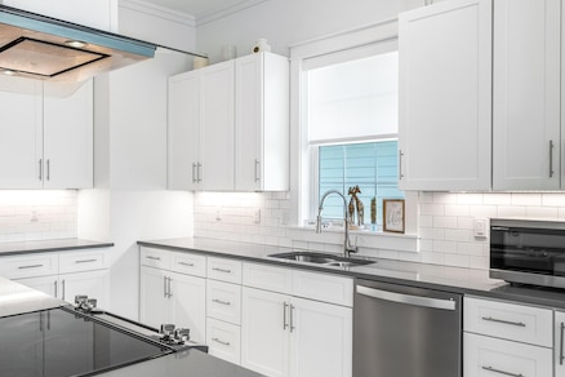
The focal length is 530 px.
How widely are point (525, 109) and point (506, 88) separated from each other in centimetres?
14

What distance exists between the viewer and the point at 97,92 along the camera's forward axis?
4423 mm

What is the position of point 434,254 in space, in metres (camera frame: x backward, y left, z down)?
(-3.31, -0.92, 0.41)

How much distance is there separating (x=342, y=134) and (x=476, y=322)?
5.81 ft

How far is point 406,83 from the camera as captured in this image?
10.0 ft

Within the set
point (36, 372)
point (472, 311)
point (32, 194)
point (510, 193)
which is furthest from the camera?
point (32, 194)

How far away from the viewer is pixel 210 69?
14.1ft

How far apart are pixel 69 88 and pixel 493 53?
2097mm

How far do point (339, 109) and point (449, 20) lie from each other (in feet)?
3.83

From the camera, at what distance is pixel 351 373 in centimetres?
300

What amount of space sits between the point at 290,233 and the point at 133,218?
1.40 meters

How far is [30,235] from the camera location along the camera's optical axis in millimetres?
4288

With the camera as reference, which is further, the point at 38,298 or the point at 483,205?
the point at 483,205

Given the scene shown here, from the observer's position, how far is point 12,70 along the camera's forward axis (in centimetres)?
190

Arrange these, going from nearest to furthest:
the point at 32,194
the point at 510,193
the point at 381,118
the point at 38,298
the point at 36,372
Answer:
1. the point at 36,372
2. the point at 38,298
3. the point at 510,193
4. the point at 381,118
5. the point at 32,194

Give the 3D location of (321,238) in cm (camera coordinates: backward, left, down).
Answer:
(-390, -28, 37)

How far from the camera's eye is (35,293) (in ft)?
7.16

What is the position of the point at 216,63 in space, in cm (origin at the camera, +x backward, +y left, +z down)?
(-444, 57, -106)

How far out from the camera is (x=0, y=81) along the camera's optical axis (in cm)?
231

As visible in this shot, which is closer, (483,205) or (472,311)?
(472,311)

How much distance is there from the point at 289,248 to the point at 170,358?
2704 millimetres

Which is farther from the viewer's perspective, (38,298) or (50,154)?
(50,154)

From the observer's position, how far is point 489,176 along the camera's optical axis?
2757 millimetres
